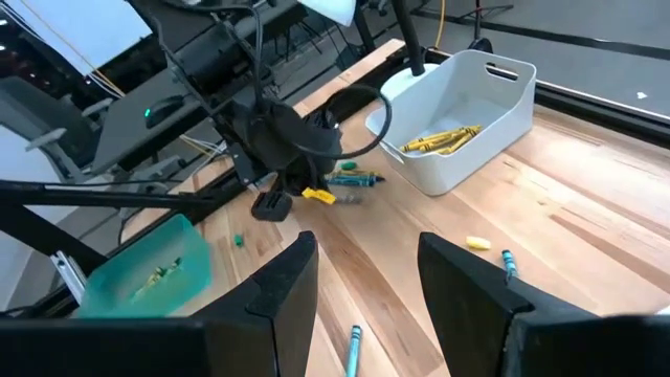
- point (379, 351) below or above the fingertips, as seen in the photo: Below.
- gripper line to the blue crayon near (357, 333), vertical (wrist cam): Down by 21.4 cm.
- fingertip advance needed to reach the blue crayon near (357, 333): 18.6 cm.
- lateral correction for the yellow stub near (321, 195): Left.
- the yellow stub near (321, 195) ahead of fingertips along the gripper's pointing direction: 35.7 cm.
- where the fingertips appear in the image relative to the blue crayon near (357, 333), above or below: Above.
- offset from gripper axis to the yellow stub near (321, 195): Left by 3.9 cm and down by 12.5 cm.
